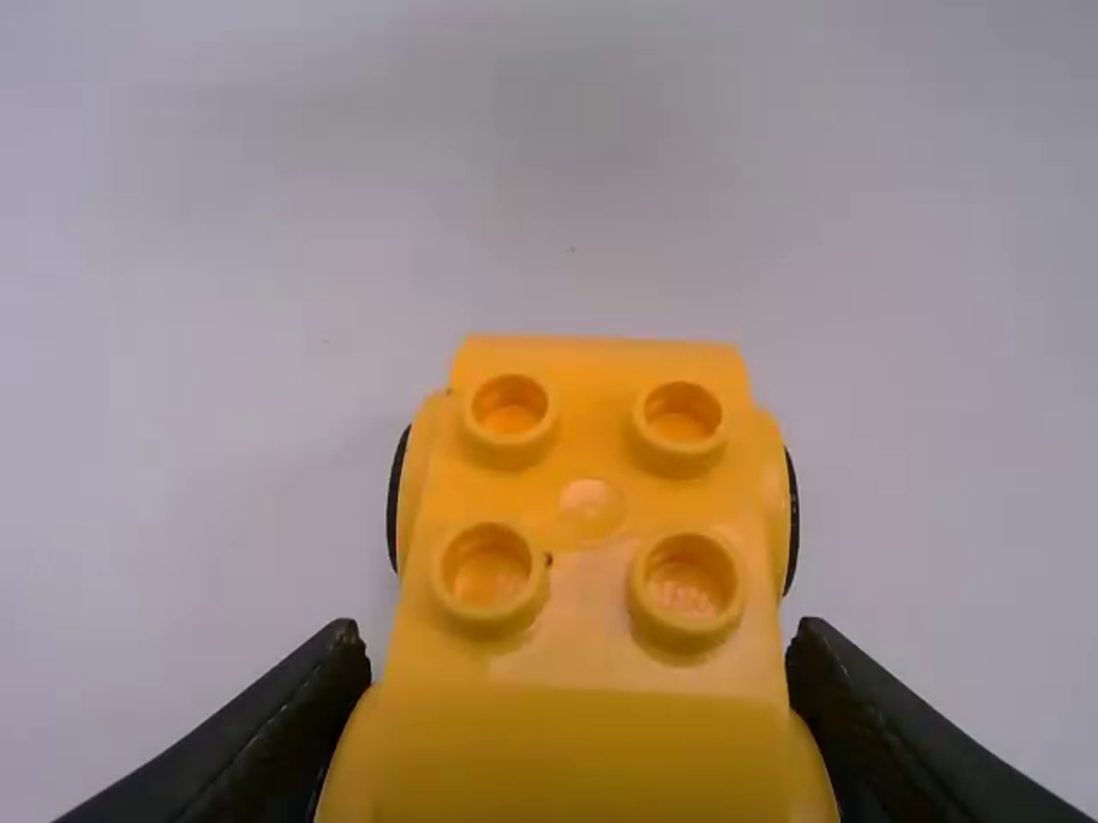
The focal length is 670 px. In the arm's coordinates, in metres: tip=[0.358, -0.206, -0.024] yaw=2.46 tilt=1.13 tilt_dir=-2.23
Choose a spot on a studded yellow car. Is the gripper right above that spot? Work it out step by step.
Studded yellow car: at (592, 585)
Where the gripper would land: (567, 660)
Gap right in the image ≈ 0.005 m
Gap up in the image ≈ -0.006 m (measured parallel to the ground, though from here the point appears above the landing spot)
Image right, in the arm's axes = (cos(yaw), sin(yaw)) = (cos(2.46), sin(2.46)) = (-0.777, 0.630)
Image up, in the arm's axes = (-sin(yaw), cos(yaw)) = (-0.630, -0.777)
Move = gap right × image right + gap up × image up = 0.005 × (-0.777, 0.630) + (-0.006) × (-0.630, -0.777) = (0.000, 0.008) m
Goal = tip + move = (0.358, -0.206) + (0.000, 0.008) = (0.358, -0.198) m
Length of the move = √(0.000² + 0.008²) = 0.008 m
Lined up (within 0.02 m)? 0.008 < 0.02, so yes
